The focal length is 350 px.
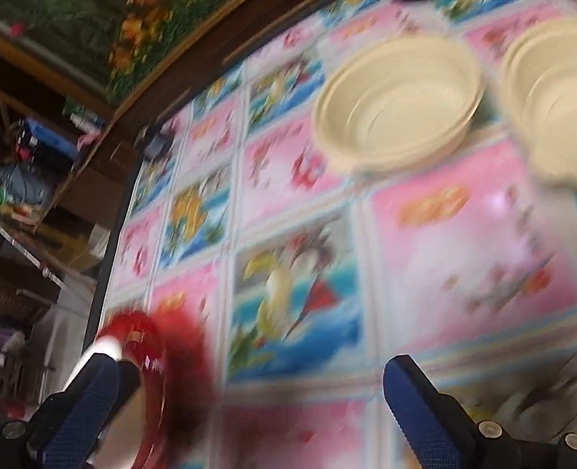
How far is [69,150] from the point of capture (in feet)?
4.85

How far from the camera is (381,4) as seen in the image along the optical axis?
394mm

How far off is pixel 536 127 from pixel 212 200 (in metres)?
0.35

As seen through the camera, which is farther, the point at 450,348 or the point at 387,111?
the point at 387,111

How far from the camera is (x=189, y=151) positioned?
0.54 m

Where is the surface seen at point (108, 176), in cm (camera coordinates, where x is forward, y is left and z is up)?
(146.8, 83.6, 28.9)

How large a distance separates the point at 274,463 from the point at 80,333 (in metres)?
2.78

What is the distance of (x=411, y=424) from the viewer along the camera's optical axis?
85mm

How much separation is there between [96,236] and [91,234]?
0.483 ft

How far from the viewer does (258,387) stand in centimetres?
25.0

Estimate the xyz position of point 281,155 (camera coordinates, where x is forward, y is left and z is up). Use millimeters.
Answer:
(369, 6, 85)

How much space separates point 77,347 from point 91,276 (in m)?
0.61

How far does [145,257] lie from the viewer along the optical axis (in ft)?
1.54

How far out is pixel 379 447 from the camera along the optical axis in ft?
0.57

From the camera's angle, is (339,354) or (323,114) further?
(323,114)

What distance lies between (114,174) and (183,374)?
143.7 cm

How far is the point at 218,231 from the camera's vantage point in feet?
1.24

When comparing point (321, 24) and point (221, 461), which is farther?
point (321, 24)

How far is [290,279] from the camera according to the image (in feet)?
0.93

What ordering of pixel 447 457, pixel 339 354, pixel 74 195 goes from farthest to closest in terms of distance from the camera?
1. pixel 74 195
2. pixel 339 354
3. pixel 447 457

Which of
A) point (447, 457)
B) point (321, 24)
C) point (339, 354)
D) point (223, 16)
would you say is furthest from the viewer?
point (223, 16)

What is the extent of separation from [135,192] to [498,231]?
0.61 m

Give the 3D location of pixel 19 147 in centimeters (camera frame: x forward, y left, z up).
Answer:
(155.3, 155.5, 55.2)
